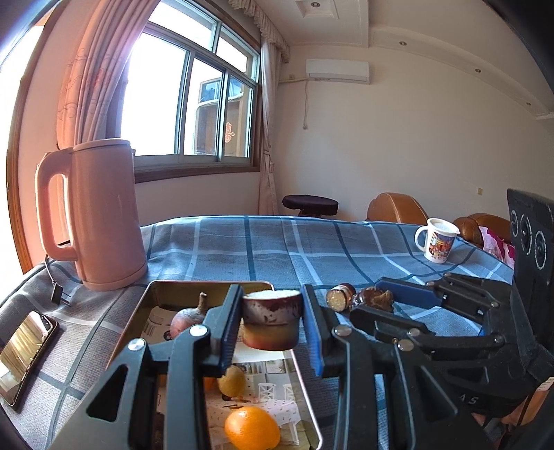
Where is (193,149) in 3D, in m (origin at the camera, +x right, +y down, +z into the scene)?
(-0.615, -0.700, 1.508)

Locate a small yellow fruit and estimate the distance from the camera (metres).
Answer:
(234, 381), 0.140 metres

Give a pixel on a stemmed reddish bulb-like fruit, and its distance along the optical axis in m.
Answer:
[187, 320], 0.171 m

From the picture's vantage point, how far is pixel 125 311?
21.6 cm

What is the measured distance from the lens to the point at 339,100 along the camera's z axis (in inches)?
82.92

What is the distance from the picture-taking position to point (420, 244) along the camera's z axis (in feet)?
1.575

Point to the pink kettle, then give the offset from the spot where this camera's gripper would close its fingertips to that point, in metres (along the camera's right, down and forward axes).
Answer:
(94, 215), offset (-0.257, -0.066, 0.097)

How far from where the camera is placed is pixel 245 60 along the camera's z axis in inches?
73.08

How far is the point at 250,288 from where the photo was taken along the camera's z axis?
245 mm

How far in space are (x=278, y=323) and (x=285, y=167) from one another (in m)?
2.670

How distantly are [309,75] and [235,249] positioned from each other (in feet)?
8.764

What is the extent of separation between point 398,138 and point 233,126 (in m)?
1.917

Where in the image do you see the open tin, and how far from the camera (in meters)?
[208, 285], 0.238 meters

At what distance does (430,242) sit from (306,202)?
66.80 inches

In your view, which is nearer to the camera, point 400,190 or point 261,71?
point 261,71

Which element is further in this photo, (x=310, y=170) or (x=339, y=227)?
(x=310, y=170)

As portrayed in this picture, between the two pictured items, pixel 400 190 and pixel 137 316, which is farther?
pixel 400 190

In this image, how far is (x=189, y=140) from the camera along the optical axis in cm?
142.5

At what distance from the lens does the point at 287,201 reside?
215.9 centimetres

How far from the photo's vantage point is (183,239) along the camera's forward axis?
39.9cm

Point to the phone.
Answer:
[24, 350]

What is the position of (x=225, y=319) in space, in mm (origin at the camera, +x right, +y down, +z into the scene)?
(-20, 36, 86)

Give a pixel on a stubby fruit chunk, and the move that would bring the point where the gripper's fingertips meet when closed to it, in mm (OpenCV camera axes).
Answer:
(269,320), offset (0, 7, -31)
